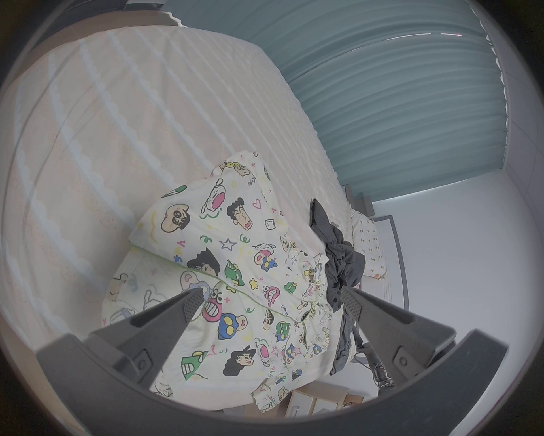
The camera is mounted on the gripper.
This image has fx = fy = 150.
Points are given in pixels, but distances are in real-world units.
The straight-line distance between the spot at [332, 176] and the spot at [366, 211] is 85.0 cm.
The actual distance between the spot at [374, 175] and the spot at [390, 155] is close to 32.9 cm.
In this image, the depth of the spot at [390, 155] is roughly 117.9 cm.
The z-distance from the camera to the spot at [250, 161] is 29.8 cm.
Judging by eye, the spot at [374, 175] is 147.7 cm from the camera.
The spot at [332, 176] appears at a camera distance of 107.9 cm.
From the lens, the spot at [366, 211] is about 155.7 cm away.
